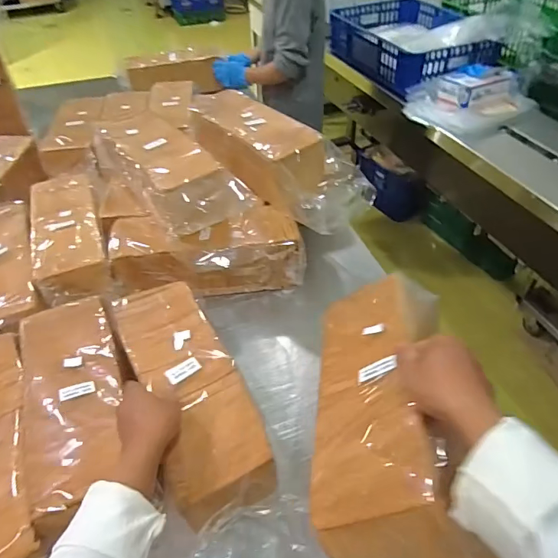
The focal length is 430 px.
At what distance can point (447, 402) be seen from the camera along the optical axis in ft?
1.18

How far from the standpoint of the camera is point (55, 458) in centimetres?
53.3

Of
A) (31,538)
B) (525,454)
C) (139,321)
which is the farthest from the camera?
(139,321)

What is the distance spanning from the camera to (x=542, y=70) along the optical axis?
4.767 feet

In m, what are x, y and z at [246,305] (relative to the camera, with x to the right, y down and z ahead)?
(-0.066, 0.054, 0.875)

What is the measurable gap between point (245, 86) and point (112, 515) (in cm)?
153.1

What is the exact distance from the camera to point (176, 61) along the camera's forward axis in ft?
5.19

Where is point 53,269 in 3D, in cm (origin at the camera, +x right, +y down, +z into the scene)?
(-40.6, -1.8, 77.4)

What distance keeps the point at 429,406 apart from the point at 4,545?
0.47 meters

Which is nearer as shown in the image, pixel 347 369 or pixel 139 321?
pixel 347 369

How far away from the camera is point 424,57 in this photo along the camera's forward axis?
144.0 cm

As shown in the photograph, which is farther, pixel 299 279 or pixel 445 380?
pixel 299 279

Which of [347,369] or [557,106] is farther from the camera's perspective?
[557,106]

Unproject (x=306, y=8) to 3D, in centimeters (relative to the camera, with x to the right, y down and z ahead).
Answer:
(8.3, -81.8, 129.7)

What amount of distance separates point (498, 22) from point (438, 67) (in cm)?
24.8

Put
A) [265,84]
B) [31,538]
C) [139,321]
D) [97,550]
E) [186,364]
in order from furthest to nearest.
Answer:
1. [265,84]
2. [139,321]
3. [186,364]
4. [31,538]
5. [97,550]

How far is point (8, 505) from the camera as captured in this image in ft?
1.60

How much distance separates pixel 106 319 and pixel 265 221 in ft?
1.19

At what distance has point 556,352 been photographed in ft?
5.81

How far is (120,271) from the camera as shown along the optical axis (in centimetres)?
83.0

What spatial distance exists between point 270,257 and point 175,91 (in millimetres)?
814

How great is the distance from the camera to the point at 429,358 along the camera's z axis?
396 mm

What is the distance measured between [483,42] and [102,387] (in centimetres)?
155.5
